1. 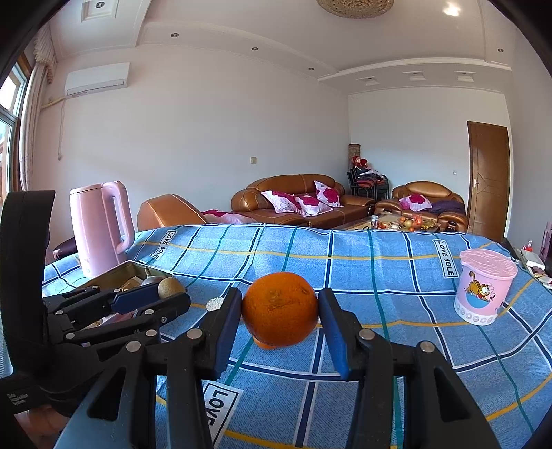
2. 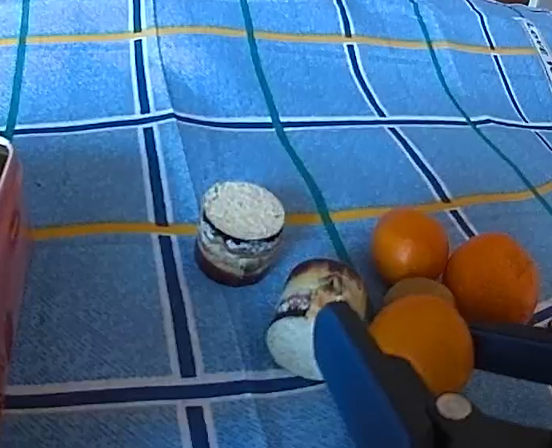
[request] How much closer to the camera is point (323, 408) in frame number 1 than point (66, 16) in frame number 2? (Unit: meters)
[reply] 0.15
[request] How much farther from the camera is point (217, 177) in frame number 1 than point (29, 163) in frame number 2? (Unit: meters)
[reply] 2.27
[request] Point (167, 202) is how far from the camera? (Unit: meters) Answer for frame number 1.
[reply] 1.26
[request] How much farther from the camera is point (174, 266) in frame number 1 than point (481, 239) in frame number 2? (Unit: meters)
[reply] 0.22
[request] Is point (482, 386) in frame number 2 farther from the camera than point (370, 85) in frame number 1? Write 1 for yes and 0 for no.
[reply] 0
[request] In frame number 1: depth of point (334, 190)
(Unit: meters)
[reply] 3.23
